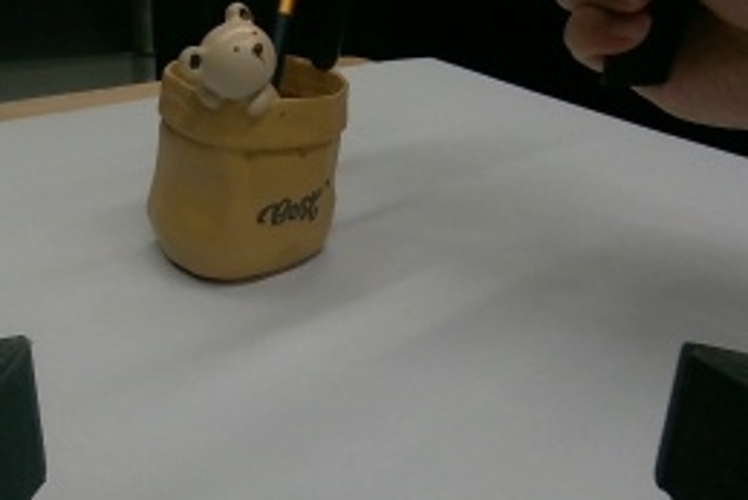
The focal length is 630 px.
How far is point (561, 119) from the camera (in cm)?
51.1
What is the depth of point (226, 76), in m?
0.216
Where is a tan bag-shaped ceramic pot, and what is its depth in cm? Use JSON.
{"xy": [246, 169], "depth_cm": 24.2}
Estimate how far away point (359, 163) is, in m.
0.403
